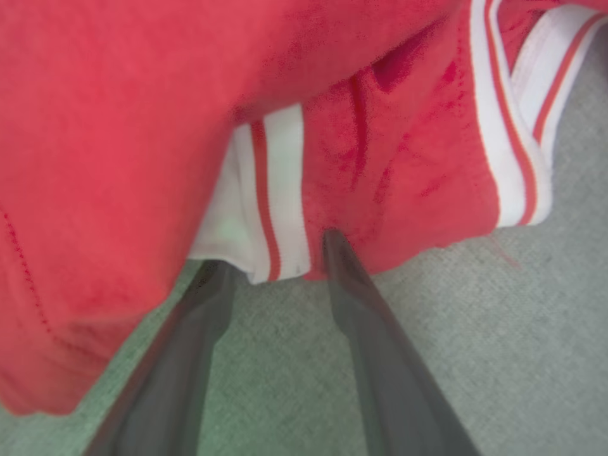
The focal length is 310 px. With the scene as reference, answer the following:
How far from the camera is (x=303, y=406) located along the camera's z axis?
0.299 feet

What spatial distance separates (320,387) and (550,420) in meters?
0.083

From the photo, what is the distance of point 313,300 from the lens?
0.304ft

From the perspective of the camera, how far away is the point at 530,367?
0.334ft

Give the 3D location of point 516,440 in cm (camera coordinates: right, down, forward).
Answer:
(7.1, 7.1, 10.2)

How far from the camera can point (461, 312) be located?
0.327 ft

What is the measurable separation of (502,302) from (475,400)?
32mm

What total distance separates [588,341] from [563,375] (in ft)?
0.047

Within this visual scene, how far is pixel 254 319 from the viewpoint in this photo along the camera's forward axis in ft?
0.298

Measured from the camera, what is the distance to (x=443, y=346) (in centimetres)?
9.9

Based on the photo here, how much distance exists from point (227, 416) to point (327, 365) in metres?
0.032

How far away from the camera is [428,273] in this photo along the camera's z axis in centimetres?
9.8

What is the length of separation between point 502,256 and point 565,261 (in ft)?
0.076

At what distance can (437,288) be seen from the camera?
0.099 meters

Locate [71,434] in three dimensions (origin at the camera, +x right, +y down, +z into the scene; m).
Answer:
(-0.068, 0.060, 0.086)

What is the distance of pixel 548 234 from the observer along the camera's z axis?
10.1 cm

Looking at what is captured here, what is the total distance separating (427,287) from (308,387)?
4.7 cm

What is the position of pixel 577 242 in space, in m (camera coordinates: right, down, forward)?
(0.091, 0.005, 0.102)
